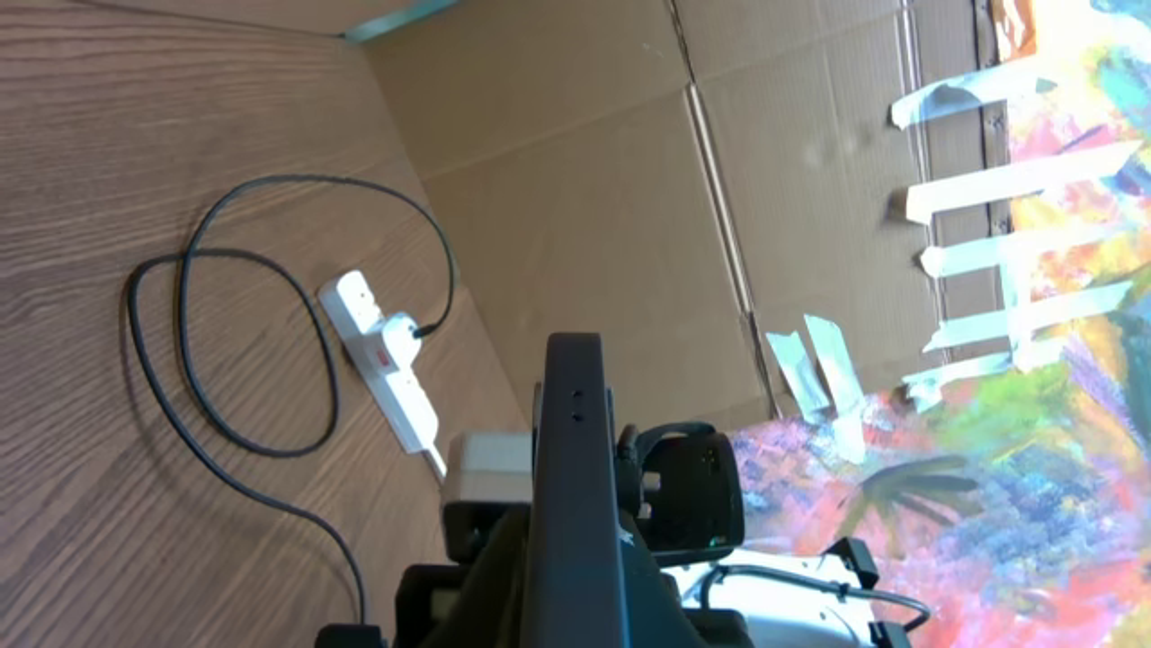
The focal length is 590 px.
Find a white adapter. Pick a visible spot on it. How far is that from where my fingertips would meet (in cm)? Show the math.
Where the fingertips would meet: at (571, 532), depth ≈ 9.5 cm
White adapter: at (382, 344), depth ≈ 57.7 cm
Ahead = object depth - fingertip depth = 57.7 - 9.5 = 48.2 cm
Right of the fingertips ≈ -19.2 cm
Down from the fingertips ≈ -1.4 cm
Total distance = √(ahead² + right² + down²) = √(48.2² + (-19.2)² + (-1.4)²) = 51.9 cm
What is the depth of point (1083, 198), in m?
0.905
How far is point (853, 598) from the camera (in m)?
0.391
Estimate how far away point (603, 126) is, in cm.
88.2
